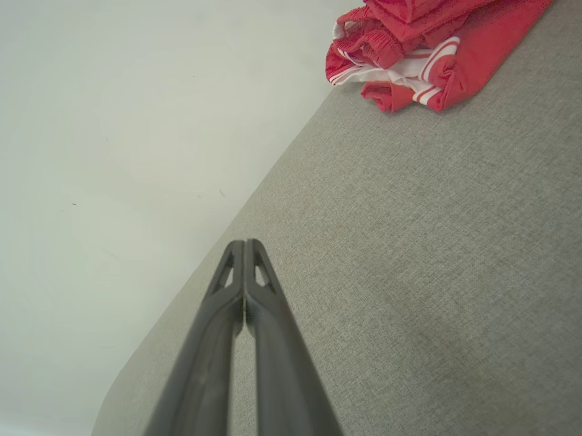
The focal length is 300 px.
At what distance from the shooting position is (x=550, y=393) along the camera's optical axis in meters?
0.121

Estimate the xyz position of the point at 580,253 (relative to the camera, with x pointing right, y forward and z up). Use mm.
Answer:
(127, 139, -16)

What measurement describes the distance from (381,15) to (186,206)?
18.85 inches

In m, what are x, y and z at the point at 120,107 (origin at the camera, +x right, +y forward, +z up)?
(-0.305, 0.513, 0.200)

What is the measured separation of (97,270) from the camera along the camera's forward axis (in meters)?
0.617

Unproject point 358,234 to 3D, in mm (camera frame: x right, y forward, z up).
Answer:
(53, 244, -13)

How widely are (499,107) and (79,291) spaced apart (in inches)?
31.10

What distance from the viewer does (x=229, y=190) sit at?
61.3 centimetres

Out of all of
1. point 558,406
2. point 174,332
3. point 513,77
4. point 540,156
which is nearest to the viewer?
point 558,406

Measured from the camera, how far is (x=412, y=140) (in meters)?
0.256

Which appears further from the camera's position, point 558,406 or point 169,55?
point 169,55

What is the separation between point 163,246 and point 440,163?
569 mm

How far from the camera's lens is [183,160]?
57.2 cm

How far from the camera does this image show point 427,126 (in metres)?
0.250

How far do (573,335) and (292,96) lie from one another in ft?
1.752

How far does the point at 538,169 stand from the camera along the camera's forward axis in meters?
0.172

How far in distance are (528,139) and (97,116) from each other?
598 millimetres

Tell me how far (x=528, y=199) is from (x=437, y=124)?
0.322 ft

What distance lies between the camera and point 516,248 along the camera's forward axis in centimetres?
15.9

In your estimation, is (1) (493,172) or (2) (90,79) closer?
(1) (493,172)

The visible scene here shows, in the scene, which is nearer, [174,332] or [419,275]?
[419,275]

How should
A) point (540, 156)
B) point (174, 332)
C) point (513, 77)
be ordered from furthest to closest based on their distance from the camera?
point (174, 332) > point (513, 77) > point (540, 156)

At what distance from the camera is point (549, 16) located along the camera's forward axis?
22.0cm
